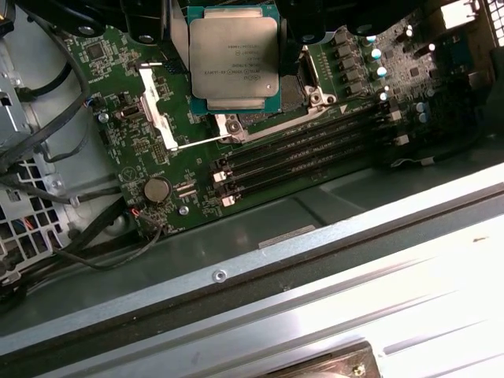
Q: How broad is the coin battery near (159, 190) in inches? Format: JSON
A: {"estimate_in": 0.9}
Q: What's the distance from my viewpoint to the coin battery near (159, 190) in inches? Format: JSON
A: {"estimate_in": 10.1}
